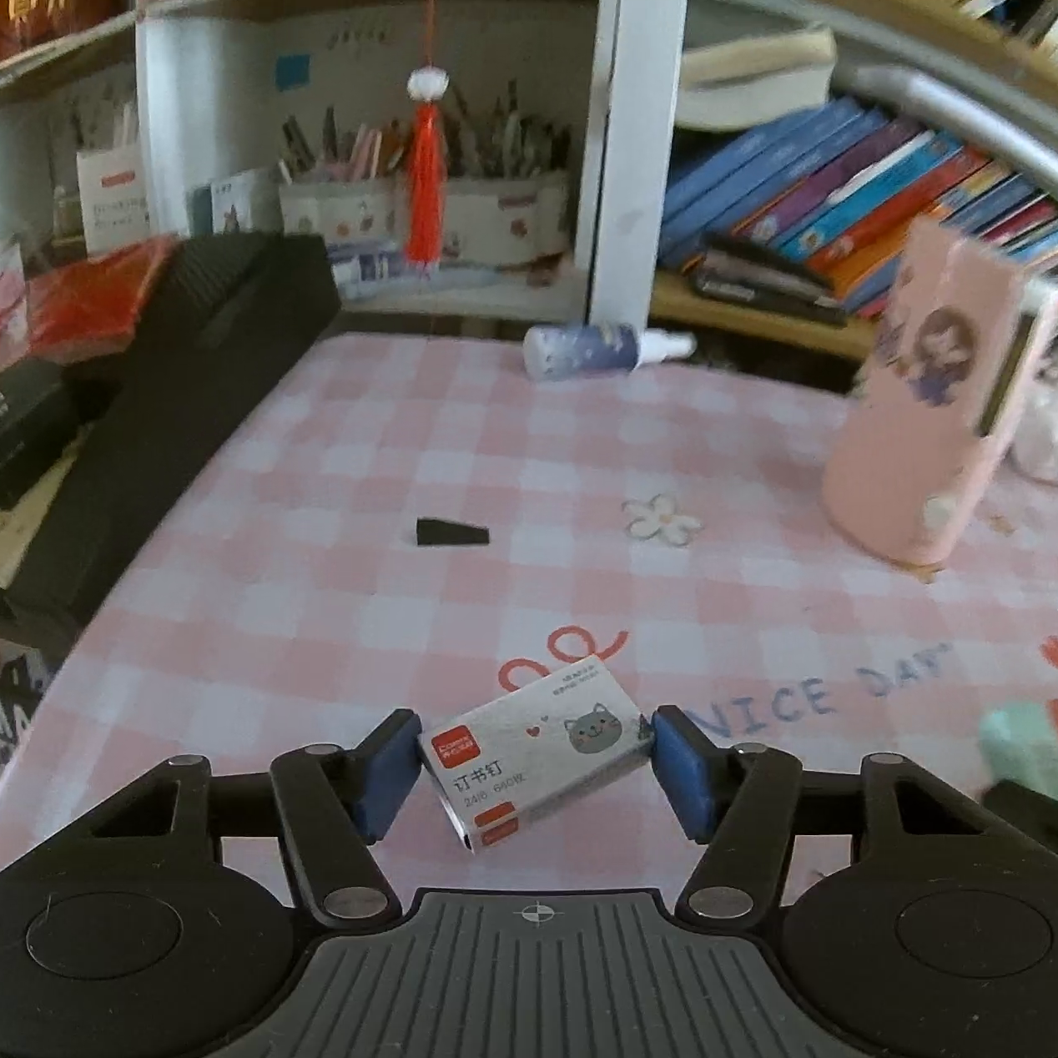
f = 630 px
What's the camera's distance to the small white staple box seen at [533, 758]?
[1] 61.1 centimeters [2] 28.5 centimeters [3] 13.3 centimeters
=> [3]
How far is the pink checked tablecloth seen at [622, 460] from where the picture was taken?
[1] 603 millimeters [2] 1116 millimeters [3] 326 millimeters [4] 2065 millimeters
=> [3]
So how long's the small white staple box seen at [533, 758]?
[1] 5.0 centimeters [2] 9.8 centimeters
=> [1]
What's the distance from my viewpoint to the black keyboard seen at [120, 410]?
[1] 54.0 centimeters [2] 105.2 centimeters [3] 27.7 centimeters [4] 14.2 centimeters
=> [3]
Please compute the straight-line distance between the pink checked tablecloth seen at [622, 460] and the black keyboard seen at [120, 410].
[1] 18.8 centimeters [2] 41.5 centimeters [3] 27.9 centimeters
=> [3]
